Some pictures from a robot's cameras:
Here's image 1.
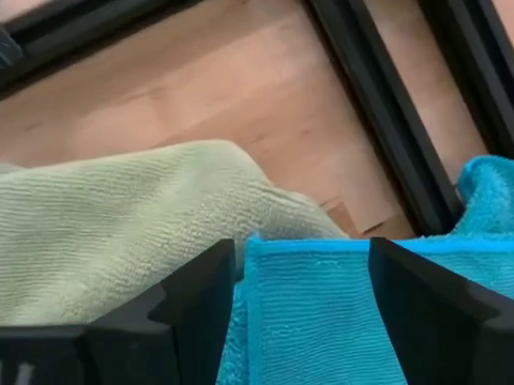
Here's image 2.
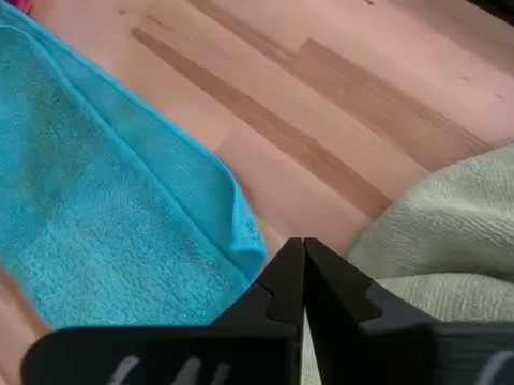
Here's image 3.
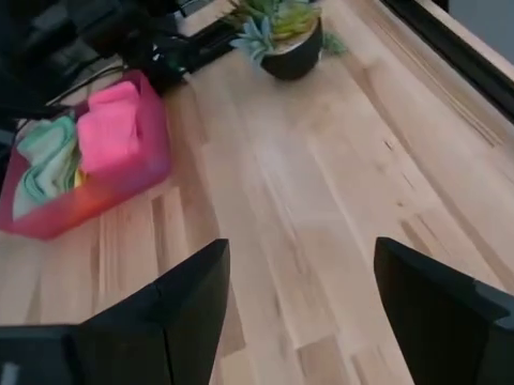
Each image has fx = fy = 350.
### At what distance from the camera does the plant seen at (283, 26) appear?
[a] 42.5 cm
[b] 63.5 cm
a

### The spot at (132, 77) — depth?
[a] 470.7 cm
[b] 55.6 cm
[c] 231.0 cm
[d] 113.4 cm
b

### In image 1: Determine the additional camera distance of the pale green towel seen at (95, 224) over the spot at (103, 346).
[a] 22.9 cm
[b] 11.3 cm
b

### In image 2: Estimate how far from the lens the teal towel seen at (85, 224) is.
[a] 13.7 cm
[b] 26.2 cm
b

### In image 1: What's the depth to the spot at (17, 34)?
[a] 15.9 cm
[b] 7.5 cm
a

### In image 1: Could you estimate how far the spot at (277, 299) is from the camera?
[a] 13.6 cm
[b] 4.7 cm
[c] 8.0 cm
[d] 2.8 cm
a

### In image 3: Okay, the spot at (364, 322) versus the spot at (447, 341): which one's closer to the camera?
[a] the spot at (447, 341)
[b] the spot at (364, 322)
a

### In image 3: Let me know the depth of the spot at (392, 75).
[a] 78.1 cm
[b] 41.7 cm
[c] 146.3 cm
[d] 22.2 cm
b

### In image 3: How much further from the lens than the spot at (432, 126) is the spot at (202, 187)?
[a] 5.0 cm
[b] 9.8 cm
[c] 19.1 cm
b

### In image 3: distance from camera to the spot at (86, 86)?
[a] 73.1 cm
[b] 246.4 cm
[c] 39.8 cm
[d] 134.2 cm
a

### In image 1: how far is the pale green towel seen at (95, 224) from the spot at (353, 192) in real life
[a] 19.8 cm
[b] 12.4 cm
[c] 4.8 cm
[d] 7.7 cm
b

